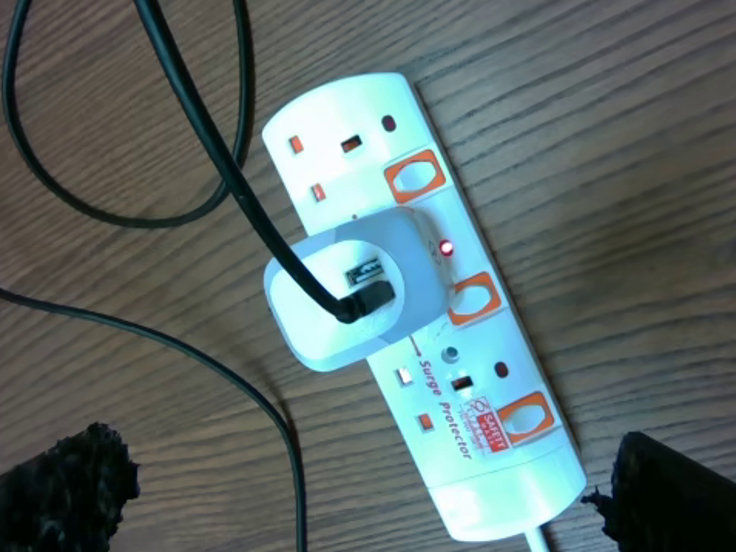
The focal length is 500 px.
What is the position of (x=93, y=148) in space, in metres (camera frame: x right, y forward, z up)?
(-0.150, 0.273, 0.070)

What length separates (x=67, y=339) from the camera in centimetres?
30.8

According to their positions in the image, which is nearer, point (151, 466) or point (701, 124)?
point (701, 124)

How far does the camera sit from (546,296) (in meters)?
0.214

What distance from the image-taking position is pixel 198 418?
28.7cm

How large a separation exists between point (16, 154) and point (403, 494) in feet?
0.952

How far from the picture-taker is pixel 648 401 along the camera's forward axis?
0.209 meters

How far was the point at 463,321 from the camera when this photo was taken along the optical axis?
201 mm

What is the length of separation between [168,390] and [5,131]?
0.178 metres

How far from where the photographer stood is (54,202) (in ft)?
0.949

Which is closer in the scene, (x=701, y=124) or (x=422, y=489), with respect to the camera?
(x=701, y=124)

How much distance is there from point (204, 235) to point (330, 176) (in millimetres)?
91

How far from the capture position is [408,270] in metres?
0.171

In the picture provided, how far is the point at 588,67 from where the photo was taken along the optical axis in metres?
0.193

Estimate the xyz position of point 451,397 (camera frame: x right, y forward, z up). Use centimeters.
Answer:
(3.5, 20.8, -5.0)

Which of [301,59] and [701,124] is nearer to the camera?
[701,124]

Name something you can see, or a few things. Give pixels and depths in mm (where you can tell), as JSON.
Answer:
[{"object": "charger", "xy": [352, 287], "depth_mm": 177}, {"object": "red lamp", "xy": [446, 247]}]

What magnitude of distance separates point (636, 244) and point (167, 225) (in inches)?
8.87
